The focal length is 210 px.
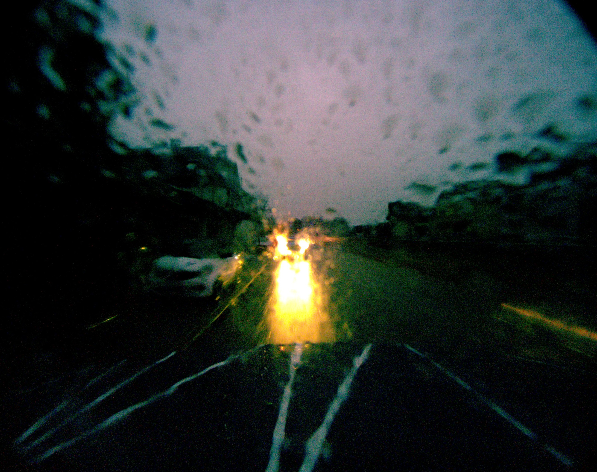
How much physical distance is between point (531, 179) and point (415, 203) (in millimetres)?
39898

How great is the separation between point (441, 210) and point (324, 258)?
33.3 metres

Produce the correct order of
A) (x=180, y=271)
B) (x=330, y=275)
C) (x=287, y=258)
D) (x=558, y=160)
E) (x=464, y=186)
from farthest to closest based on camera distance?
(x=464, y=186) → (x=558, y=160) → (x=287, y=258) → (x=330, y=275) → (x=180, y=271)

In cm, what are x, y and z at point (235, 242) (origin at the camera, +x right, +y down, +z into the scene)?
(-636, 45, 2080)

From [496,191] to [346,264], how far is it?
26597 millimetres

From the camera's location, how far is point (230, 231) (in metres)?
19.1

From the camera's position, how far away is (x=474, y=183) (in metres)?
33.9

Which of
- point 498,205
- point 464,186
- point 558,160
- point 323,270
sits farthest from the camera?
point 464,186

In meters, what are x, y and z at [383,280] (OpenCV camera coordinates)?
(3.11, 1.57, 7.78)

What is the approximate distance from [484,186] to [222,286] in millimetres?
42493

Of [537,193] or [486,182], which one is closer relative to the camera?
[537,193]

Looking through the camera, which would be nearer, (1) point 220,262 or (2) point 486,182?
(1) point 220,262

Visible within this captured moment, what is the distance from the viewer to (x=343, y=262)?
1306cm

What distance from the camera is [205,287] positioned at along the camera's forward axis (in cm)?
470

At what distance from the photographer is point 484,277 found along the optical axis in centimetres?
643

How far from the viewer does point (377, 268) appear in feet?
34.9

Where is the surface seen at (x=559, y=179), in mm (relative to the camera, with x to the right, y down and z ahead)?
(24533, -5557, 19800)

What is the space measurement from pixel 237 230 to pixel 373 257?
14.3m

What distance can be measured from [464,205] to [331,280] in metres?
34.6

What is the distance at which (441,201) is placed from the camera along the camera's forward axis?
123ft

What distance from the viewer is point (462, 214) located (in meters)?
33.3

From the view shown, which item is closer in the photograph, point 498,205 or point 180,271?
point 180,271

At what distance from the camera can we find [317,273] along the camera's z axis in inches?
376
